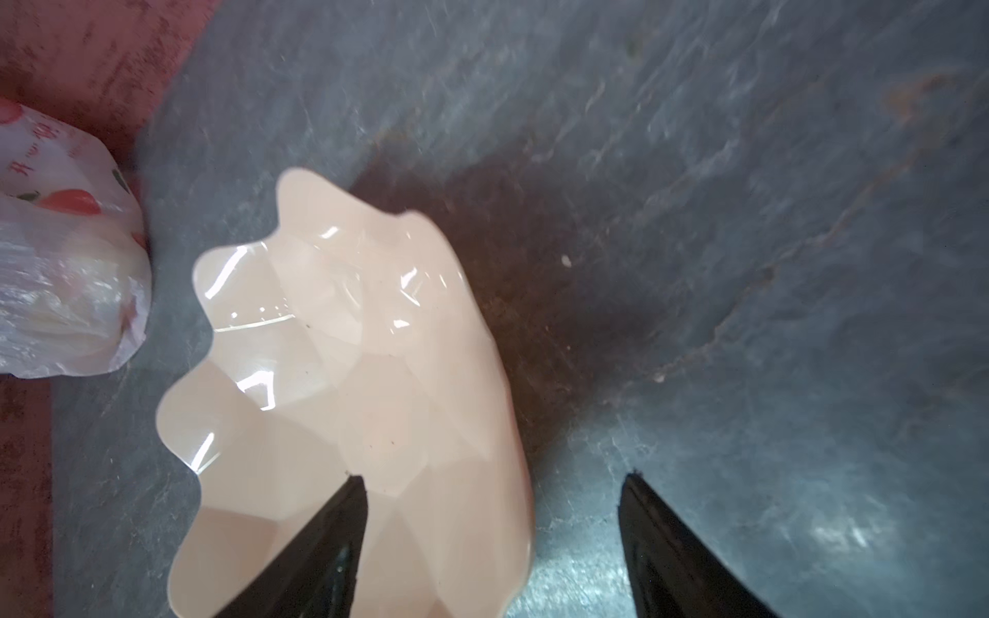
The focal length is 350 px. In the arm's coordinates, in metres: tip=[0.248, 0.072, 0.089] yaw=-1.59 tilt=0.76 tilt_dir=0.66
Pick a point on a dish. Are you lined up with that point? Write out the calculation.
Dish: at (343, 343)
Going straight down, the gripper lands at: (573, 430)
Error right in the image ≈ -0.147 m
Error up in the image ≈ 0.038 m
Image right, in the arm's axes = (cos(yaw), sin(yaw)) = (cos(-1.59), sin(-1.59)) = (-0.019, -1.000)
Image up, in the arm's axes = (-sin(yaw), cos(yaw)) = (1.000, -0.019)
Move = error right · image right + error up · image up = -0.147 · (-0.019, -1.000) + 0.038 · (1.000, -0.019) = (0.041, 0.146) m
New position = tip + move = (0.248, 0.072) + (0.041, 0.146) = (0.289, 0.218) m
Length of the move = √(0.041² + 0.146²) = 0.152 m
Lined up (within 0.02 m)? 0.152 ≥ 0.02, so no
